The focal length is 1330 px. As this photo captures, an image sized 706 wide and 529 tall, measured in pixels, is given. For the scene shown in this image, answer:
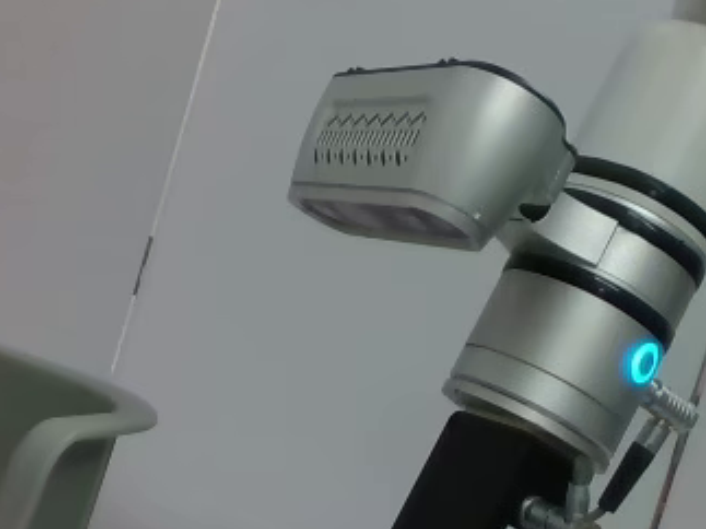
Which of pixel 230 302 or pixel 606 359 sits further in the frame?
pixel 230 302

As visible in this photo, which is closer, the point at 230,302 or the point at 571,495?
the point at 571,495

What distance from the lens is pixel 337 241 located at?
0.882 metres

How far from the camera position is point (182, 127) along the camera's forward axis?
2.990 ft

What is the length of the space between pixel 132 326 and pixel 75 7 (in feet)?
0.699

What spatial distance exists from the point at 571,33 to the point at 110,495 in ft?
1.425

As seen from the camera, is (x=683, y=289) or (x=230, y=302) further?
(x=230, y=302)

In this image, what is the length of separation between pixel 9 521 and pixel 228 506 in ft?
2.077

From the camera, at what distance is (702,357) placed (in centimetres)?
82.0

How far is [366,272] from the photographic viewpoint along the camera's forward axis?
875mm

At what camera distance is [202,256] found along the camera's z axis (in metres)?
0.906

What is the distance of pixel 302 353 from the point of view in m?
0.882

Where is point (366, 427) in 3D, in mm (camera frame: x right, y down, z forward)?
(8, 107, 866)

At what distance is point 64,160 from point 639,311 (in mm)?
566

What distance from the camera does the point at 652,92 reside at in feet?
1.472

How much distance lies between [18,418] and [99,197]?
57.5cm

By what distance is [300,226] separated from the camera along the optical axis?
890mm

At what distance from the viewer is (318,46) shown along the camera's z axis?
2.941 feet

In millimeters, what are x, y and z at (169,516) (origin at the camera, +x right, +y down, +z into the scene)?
(-124, 171, 898)

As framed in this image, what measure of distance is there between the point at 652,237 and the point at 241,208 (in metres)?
0.503

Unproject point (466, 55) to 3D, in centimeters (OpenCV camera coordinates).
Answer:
(7.4, -13.5, 87.0)
